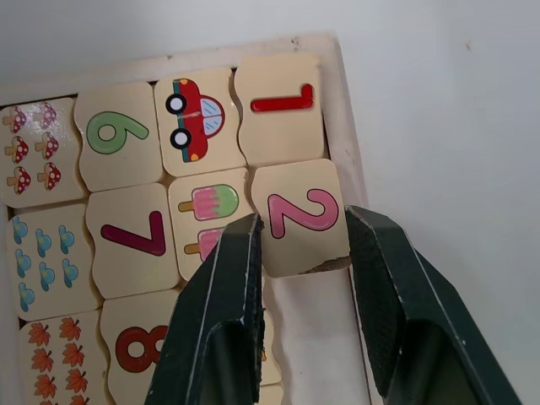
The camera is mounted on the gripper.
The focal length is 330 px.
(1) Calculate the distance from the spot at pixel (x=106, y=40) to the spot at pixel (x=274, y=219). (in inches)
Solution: ~3.4 inches.
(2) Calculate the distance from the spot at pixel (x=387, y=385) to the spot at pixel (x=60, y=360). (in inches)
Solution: ~4.1 inches.
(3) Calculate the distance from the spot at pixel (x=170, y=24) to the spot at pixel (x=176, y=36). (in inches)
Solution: ~0.2 inches.
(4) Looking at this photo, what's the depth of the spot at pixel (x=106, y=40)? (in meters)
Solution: ~0.115 meters.
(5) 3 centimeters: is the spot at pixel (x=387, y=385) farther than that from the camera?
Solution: Yes.
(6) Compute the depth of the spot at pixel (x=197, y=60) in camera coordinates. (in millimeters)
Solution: ~113 millimeters.
